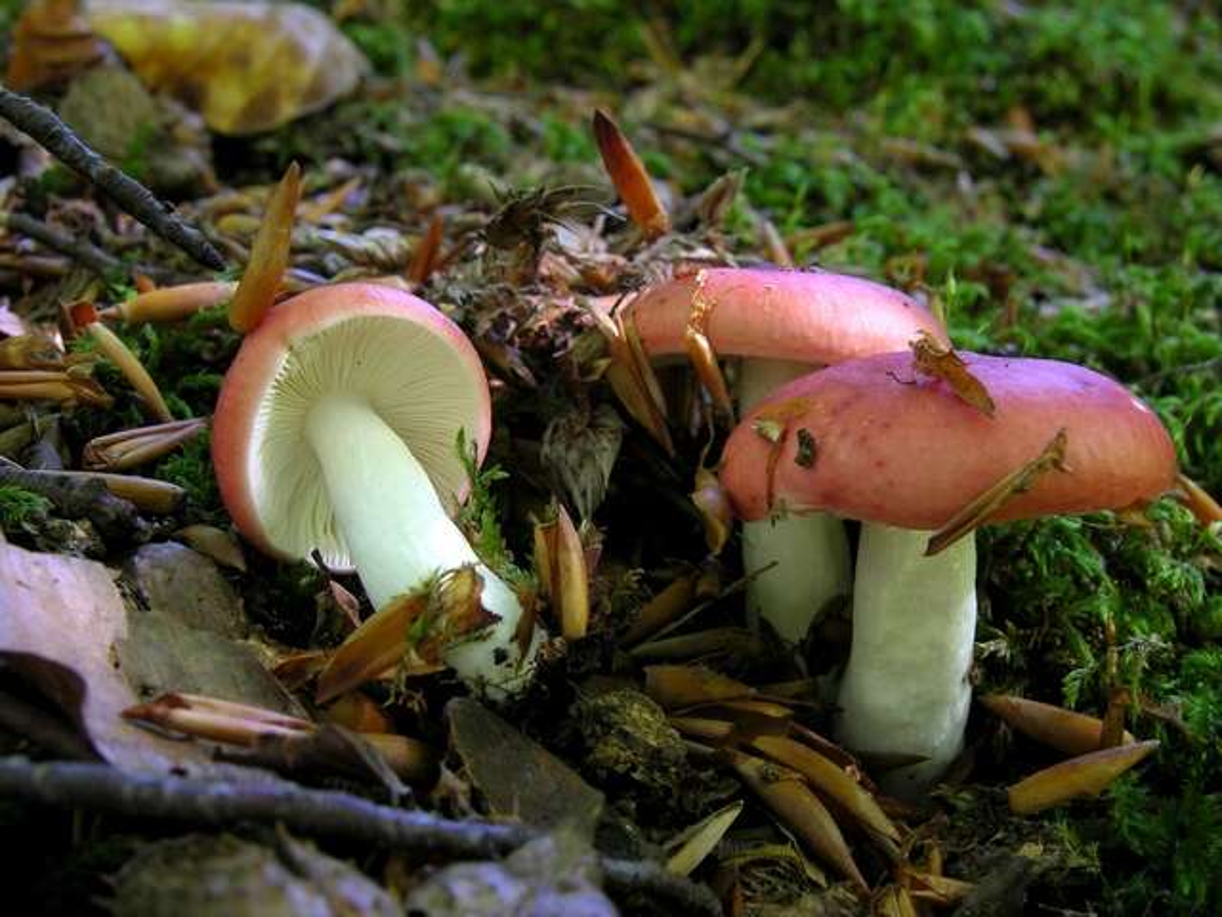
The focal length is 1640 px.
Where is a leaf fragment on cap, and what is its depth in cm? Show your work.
Position in the image: (705, 346)
Edge pixels: (697, 272), (732, 421)
Span in the image = sqrt((732 - 697)^2 + (421 - 272)^2) = 153 px
True span: about 2.0 cm
Depth = focal length * true span / span in the image = 1640 * 2.0 / 153 = 21.4 cm
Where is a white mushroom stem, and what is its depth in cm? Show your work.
Position in the image: (405, 532)
Edge pixels: (317, 402), (512, 688)
Span in the image = sqrt((512 - 317)^2 + (688 - 402)^2) = 346 px
True span: about 4.5 cm
Depth = focal length * true span / span in the image = 1640 * 4.5 / 346 = 21.3 cm
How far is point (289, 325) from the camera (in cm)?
20.1
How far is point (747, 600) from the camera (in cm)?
23.4
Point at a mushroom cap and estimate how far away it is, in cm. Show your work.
Position in the image: (949, 444)
Edge pixels: (724, 455), (1167, 436)
Span in the image = sqrt((1167 - 724)^2 + (455 - 436)^2) = 443 px
True span: about 5.1 cm
Depth = focal length * true span / span in the image = 1640 * 5.1 / 443 = 18.9 cm
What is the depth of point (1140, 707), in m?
0.22
